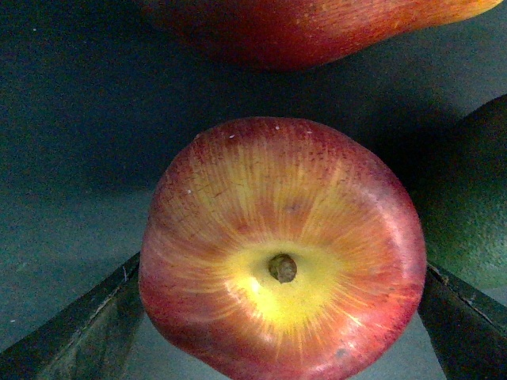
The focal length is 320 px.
[request] If the image were rotated 180 degrees in its own plane, which side of the dark green fruit at <476, 205> would the darker maroon elongated fruit at <300, 27> be on, left or right?
[reply] right
[request] Counting pixel rows from the top of the image, which of the darker maroon elongated fruit at <300, 27> or the dark green fruit at <476, 205> has the higher row index?
[reply] the dark green fruit
[request] After img = np.fliplr(img), which side of the red apple at <281, 252> is the dark green fruit at <476, 205> on, left or right?
[reply] left
